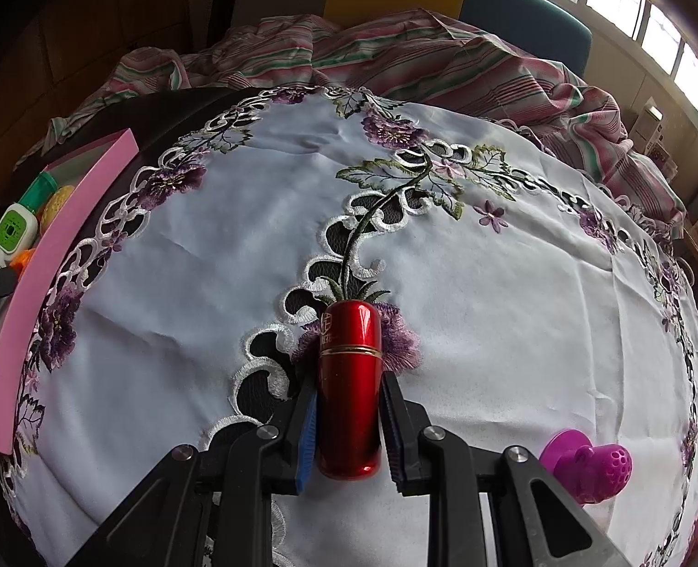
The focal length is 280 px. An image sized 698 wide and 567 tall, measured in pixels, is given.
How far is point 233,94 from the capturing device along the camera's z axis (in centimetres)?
29.1

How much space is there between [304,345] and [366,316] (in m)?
0.034

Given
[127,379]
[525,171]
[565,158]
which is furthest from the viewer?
[565,158]

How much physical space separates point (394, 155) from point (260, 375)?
0.627 feet

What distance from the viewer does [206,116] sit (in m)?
0.247

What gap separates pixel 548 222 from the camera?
19.4 cm

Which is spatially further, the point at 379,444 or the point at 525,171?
the point at 525,171

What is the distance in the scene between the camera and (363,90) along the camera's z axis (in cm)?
26.8

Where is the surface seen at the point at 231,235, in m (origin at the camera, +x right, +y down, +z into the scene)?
(-0.070, -0.029, 0.156)

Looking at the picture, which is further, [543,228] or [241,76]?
[241,76]

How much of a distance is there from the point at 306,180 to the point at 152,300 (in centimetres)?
12.6

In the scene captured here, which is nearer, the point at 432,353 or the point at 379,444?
the point at 379,444

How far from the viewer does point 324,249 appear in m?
0.157

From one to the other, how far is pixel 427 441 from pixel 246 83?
539mm

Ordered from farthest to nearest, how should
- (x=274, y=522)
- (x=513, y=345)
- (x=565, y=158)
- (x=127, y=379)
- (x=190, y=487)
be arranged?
(x=565, y=158) > (x=513, y=345) > (x=127, y=379) > (x=274, y=522) > (x=190, y=487)

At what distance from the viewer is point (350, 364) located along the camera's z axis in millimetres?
101

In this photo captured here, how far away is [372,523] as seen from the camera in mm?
85

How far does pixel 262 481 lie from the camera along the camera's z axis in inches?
2.21

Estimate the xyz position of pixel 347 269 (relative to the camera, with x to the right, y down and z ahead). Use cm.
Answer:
(-0.1, -0.8, 15.1)

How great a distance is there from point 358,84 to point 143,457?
56.6 cm

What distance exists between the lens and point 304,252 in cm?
15.4

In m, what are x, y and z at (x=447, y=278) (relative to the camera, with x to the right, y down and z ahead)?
(0.056, -0.003, 0.154)

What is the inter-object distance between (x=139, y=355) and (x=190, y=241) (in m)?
0.074
